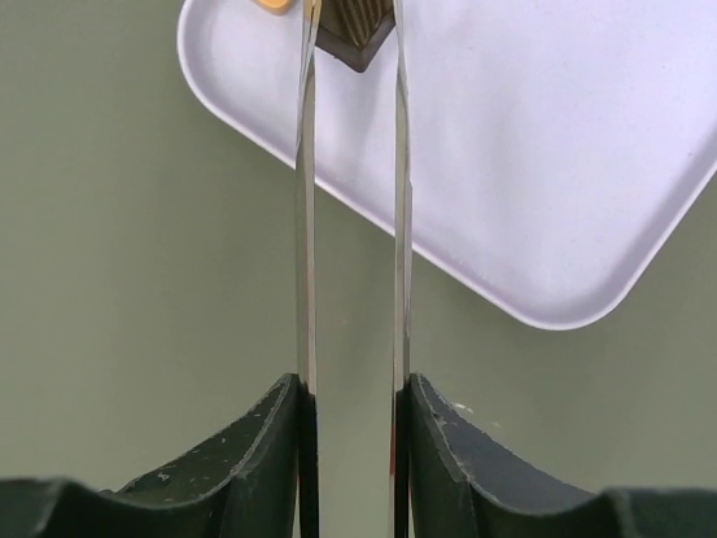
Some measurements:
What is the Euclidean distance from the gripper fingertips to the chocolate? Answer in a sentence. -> I estimate 12.1 cm.
